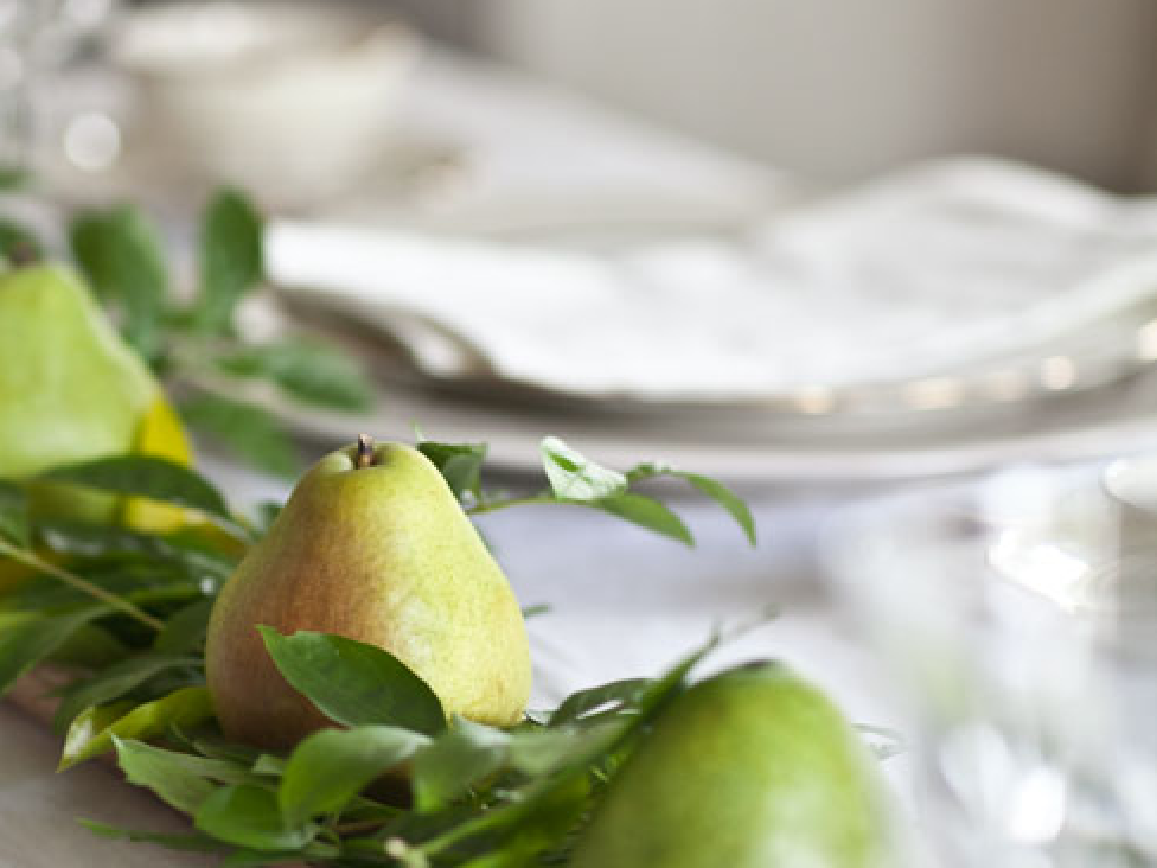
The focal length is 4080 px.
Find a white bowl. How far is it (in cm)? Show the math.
Position in the image: (266, 86)
Edges: (119, 67), (399, 98)
Size in pixels = sqrt((399 - 119)^2 + (98 - 67)^2) = 282 px
Actual size: about 8.3 cm
Distance = focal length * actual size / size in pixels = 4080 * 8.3 / 282 = 120.1 cm
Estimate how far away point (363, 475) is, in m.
0.737
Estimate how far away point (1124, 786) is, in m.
0.598
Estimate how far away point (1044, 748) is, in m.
0.602
